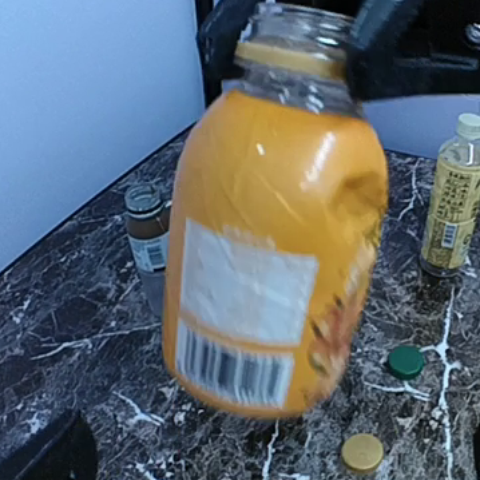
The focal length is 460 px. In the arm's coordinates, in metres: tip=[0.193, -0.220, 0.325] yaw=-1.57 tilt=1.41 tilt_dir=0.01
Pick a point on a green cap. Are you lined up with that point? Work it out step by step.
Green cap: at (408, 358)
Where the gripper would land if lowered vertically: below the picture
Error right in the picture ≈ 0.123 m
Error up in the picture ≈ 0.237 m
Picture right, in the arm's axes = (cos(yaw), sin(yaw)) = (cos(-1.57), sin(-1.57)) = (0.001, -1.000)
Picture up, in the arm's axes = (-sin(yaw), cos(yaw)) = (1.000, 0.001)
Move = error right × picture right + error up × picture up = 0.123 × (0.001, -1.000) + 0.237 × (1.000, 0.001) = (0.237, -0.123) m
New position = tip + move = (0.193, -0.220) + (0.237, -0.123) = (0.430, -0.343) m
Length of the move = √(0.237² + (-0.123)²) = 0.267 m
Lined up (within 0.02 m)? 0.267 ≥ 0.02, so no
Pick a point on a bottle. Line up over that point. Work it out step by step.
Bottle: at (464, 158)
Where the gripper would land if lowered vertically: below the picture
Error right in the picture ≈ 0.196 m
Error up in the picture ≈ 0.371 m
Picture right, in the arm's axes = (cos(yaw), sin(yaw)) = (cos(-1.57), sin(-1.57)) = (0.001, -1.000)
Picture up, in the arm's axes = (-sin(yaw), cos(yaw)) = (1.000, 0.001)
Move = error right × picture right + error up × picture up = 0.196 × (0.001, -1.000) + 0.371 × (1.000, 0.001) = (0.371, -0.196) m
New position = tip + move = (0.193, -0.220) + (0.371, -0.196) = (0.564, -0.416) m
Length of the move = √(0.371² + (-0.196)²) = 0.420 m
Lined up to begin with (within 0.02 m)? 0.420 ≥ 0.02, so no
